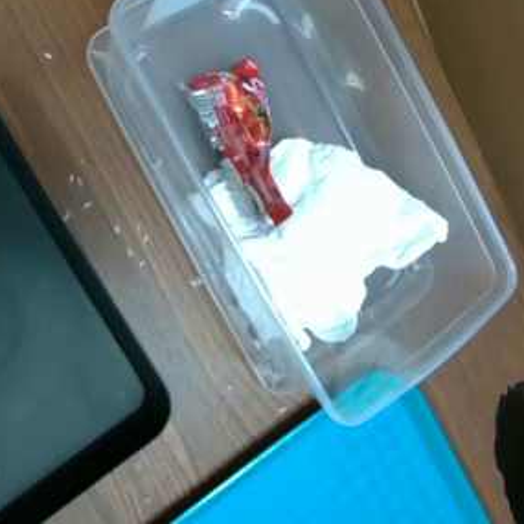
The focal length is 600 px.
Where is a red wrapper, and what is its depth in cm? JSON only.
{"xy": [227, 92], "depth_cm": 47.1}
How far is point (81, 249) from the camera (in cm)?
44.3
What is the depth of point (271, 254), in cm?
45.5
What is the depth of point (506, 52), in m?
0.516
